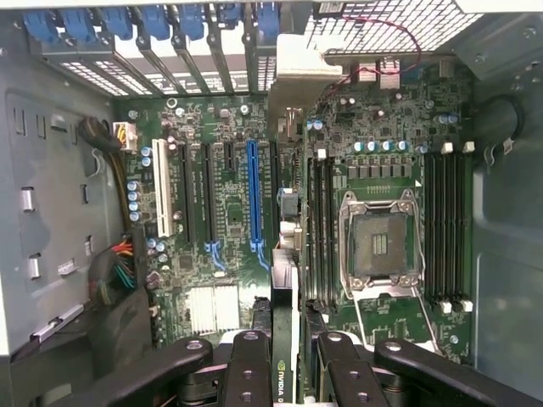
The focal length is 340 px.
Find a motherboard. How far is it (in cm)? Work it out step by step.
Pixel: (385, 142)
Opposite edges: (131, 213), (470, 213)
Size in pixels = 470 − 131 = 339 px
Actual size ≈ 31.6 cm
Depth = focal length × actual size ÷ size in pixels = 340 × 31.6 ÷ 339 = 31.7 cm
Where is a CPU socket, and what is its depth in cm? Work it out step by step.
Pixel: (379, 236)
Opposite edges: (376, 201), (382, 284)
Size in pixels = √((382 − 376)² + (284 − 201)²) = 83 px
Actual size ≈ 7.9 cm
Depth = focal length × actual size ÷ size in pixels = 340 × 7.9 ÷ 83 = 32.4 cm
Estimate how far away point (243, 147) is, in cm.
30.4
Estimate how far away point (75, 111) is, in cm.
23.7
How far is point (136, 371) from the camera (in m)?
0.083
